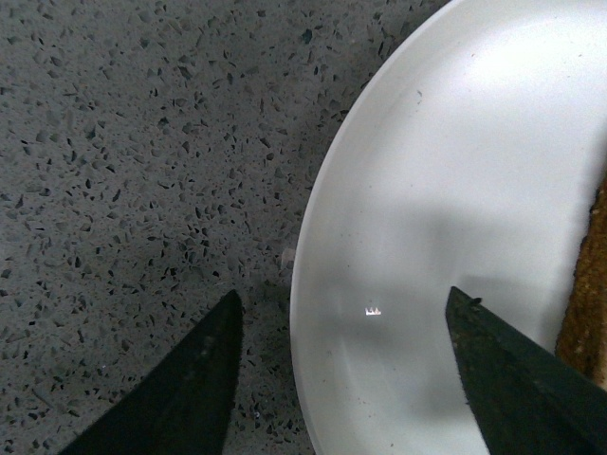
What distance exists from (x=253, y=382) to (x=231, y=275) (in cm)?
3.1

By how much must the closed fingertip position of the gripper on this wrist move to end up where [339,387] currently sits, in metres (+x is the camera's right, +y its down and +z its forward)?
(-0.001, 0.023, 0.001)

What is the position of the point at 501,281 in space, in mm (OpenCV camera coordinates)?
(58, 14, 111)

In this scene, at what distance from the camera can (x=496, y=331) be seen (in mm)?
80

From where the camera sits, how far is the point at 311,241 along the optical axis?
0.093 metres

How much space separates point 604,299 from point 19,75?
6.52 inches

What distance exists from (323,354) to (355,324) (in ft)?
0.041

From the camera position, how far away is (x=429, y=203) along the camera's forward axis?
10.8cm

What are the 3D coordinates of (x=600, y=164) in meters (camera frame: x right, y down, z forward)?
(0.089, -0.021, 0.113)

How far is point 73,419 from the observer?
10.1 centimetres

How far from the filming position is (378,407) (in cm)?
10.7

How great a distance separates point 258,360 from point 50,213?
0.224 ft

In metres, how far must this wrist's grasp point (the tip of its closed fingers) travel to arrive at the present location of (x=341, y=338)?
0.013

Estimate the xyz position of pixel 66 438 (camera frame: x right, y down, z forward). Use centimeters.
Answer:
(-6.4, 5.5, 10.1)

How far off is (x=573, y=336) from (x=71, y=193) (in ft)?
0.474

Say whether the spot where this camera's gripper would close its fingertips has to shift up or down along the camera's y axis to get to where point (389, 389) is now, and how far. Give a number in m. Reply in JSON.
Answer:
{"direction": "down", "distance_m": 0.026}

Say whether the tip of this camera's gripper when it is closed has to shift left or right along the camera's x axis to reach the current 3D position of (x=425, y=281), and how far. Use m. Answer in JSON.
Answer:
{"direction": "right", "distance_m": 0.025}

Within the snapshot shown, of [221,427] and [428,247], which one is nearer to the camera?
[221,427]

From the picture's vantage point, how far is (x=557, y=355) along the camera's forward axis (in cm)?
11.1

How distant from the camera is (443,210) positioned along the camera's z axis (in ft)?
0.356

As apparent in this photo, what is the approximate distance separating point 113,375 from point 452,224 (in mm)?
103

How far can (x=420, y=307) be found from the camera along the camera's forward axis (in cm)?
10.9

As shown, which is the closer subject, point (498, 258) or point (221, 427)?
point (221, 427)

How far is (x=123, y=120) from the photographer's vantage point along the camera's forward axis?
0.329 feet
